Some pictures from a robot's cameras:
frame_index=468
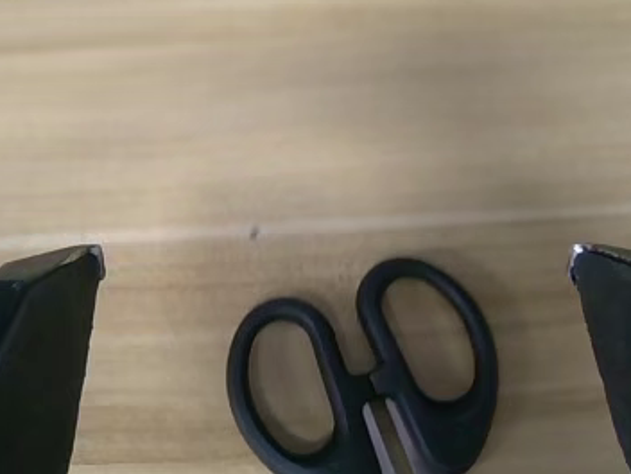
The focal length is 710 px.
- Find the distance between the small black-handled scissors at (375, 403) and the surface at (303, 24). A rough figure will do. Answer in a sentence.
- Measured point to point, the small black-handled scissors at (375, 403) and the surface at (303, 24) are 116 mm apart.
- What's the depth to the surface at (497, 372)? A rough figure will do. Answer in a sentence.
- In this image, the depth of the surface at (497, 372) is roughly 175 mm.
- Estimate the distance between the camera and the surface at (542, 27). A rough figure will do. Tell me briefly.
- The depth of the surface at (542, 27) is 215 mm.
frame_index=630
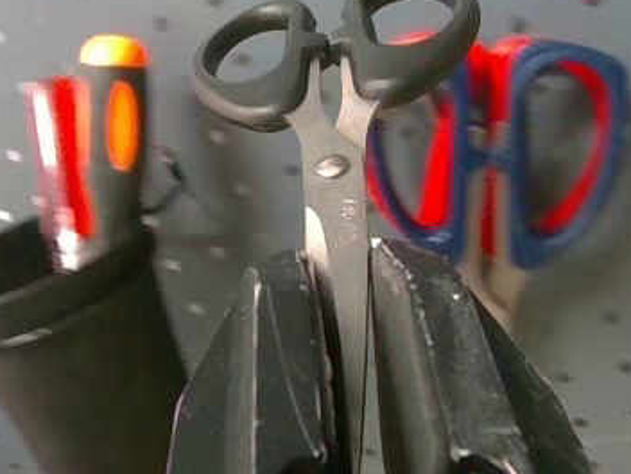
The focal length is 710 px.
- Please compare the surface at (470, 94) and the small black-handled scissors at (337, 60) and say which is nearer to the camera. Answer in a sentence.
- The surface at (470, 94) and the small black-handled scissors at (337, 60) differ in depth, and the closer of them is the small black-handled scissors at (337, 60).
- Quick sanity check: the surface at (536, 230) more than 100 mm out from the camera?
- yes
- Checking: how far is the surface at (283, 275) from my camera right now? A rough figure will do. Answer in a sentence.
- The camera sees the surface at (283, 275) at a depth of 87 mm.
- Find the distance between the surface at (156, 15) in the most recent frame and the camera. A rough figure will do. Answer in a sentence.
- The depth of the surface at (156, 15) in the most recent frame is 261 mm.
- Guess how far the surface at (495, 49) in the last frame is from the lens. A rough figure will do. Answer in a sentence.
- The estimated depth of the surface at (495, 49) in the last frame from the camera is 233 mm.
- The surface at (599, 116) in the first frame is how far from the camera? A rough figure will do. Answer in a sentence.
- The depth at the surface at (599, 116) in the first frame is 204 mm.
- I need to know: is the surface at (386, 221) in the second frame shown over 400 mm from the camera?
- no
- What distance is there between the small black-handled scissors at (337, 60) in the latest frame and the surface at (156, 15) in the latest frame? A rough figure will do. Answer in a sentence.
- The real-world distance between the small black-handled scissors at (337, 60) in the latest frame and the surface at (156, 15) in the latest frame is approximately 154 mm.
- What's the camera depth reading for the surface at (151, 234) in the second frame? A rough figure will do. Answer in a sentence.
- Seen from the camera, the surface at (151, 234) in the second frame lies at a depth of 240 mm.
